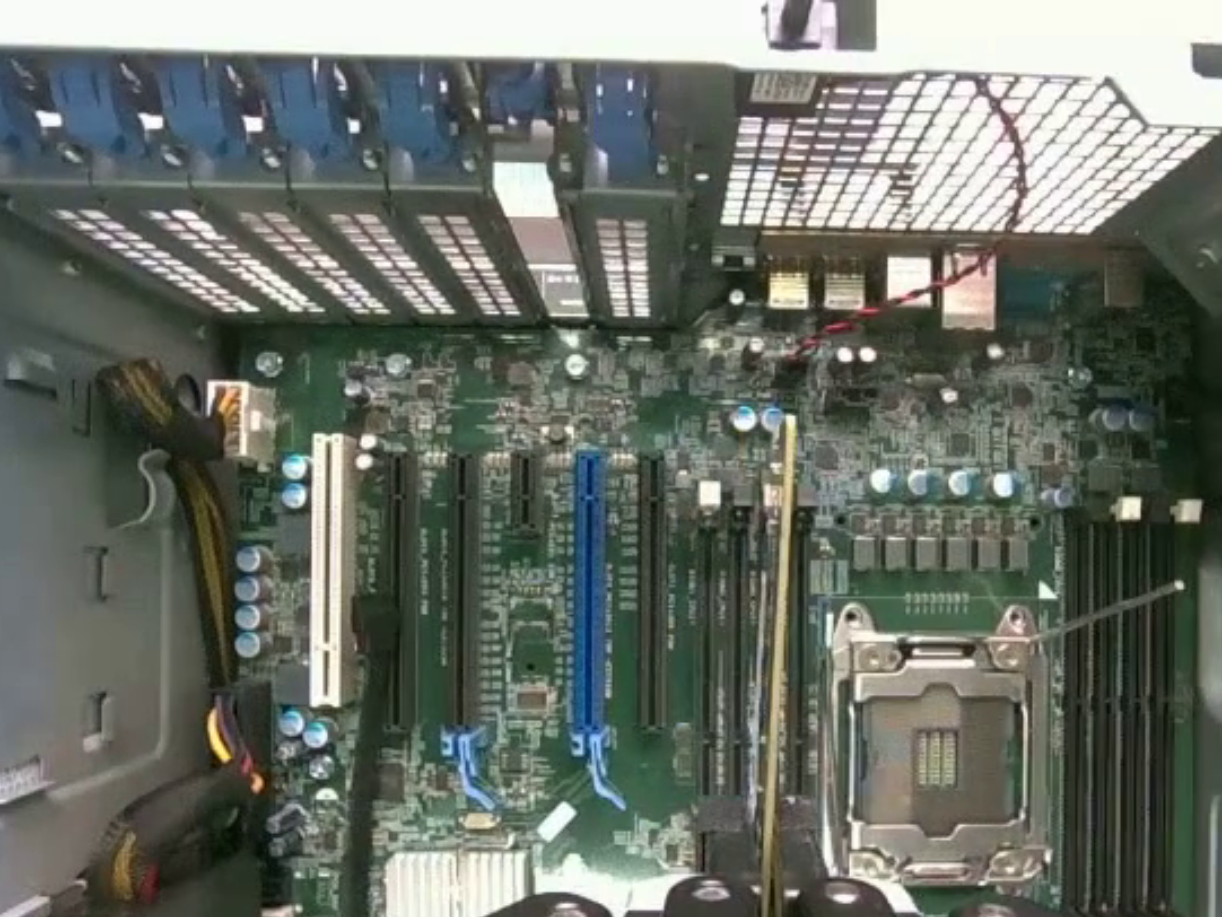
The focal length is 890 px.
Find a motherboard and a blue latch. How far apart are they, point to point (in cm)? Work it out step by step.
Motherboard: pixel (554, 502), depth: about 29.6 cm
Blue latch: pixel (197, 91), depth: about 16.8 cm
Difference in the image plane: about 8.6 cm
Depth difference = 29.6 - 16.8 = 12.8 cm
Straight-line distance = sqrt(difference in the image plane^2 + depth difference^2) = sqrt(8.6^2 + 12.8^2) = 15.4 cm
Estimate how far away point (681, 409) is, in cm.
29.9
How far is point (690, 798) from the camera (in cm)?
29.7
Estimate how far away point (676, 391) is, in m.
0.299
